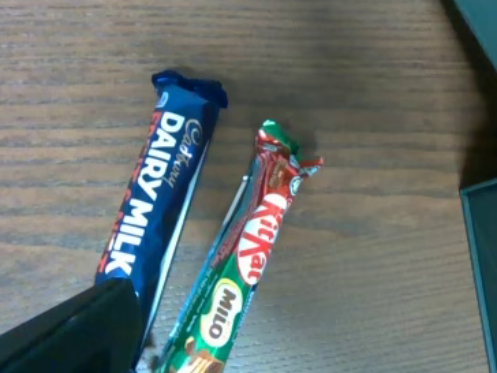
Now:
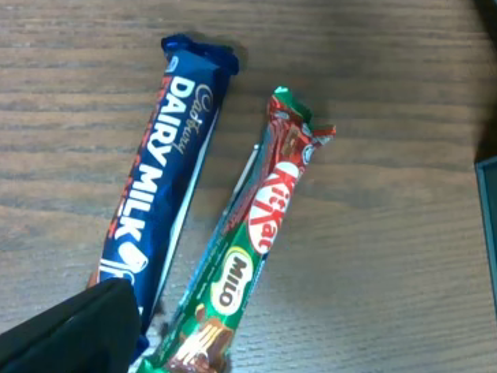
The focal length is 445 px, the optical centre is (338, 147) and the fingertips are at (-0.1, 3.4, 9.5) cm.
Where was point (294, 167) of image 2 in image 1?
[282, 198]
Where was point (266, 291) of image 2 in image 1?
[256, 321]
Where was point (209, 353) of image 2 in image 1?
out of view
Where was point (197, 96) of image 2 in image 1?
[187, 130]
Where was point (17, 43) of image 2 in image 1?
[10, 80]
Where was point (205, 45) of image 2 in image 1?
[194, 80]
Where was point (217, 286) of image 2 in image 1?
[207, 318]
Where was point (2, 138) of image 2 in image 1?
out of view
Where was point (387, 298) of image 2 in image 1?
[376, 325]
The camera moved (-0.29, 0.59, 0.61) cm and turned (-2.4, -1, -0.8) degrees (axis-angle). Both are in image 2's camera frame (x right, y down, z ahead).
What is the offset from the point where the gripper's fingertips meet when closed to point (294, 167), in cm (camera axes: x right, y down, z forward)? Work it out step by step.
In image 1: (282, 198)
Lens distortion: small, but the point shifts too little to triangulate reliably
Estimated depth ≈ 19.7 cm
Right of the camera = (x - centre x) × depth / focal length = (294 - 338) × 19.7 / 445 = -1.9 cm
Down from the camera = (y - centre y) × depth / focal length = (167 - 147) × 19.7 / 445 = 0.9 cm
From the fingertips = (right, down, depth) - fingertips = (-1.9, 0.9, 19.7) - (-0.1, 3.4, 9.5) = (-1.8, -2.5, 10.2) cm
Would the fingertips close on that exact spot? no
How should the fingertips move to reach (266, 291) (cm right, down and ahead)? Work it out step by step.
In image 1: (256, 321)
Lens distortion: small
Corrected for the turn = (256, 321) rotated by (2.4, 1, 0.8) degrees = (263, 298)
Disparity in y = 298 - 291 = 7 px, too small to triangulate
Estimated depth ≈ 21.5 cm
Right of the camera = (x - centre x) × depth / focal length = (266 - 338) × 21.5 / 445 = -3.5 cm
Down from the camera = (y - centre y) × depth / focal length = (291 - 147) × 21.5 / 445 = 7.0 cm
From the fingertips = (right, down, depth) - fingertips = (-3.5, 7.0, 21.5) - (-0.1, 3.4, 9.5) = (-3.4, 3.6, 12.0) cm
Would the fingertips close on that exact spot? no
